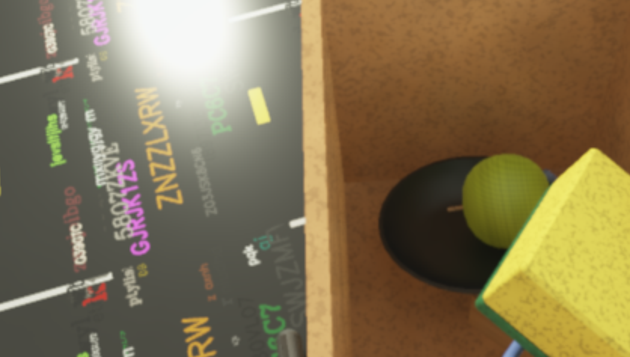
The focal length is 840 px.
Which one is less deep in the scene, the spot at pixel column 513, row 169 or the sponge at column 588, row 273?
Answer:
sponge at column 588, row 273
Tell me the distance from the viewpoint to the spot at pixel column 549, row 164. Measure in inches. Number only.
Answer:
24.8
Camera-to-spot at pixel column 570, row 143 range, in inches? Number only.
Answer:
23.9
please estimate depth for the spot at pixel column 501, row 285
Measure in inches. Number only.
Answer:
14.1
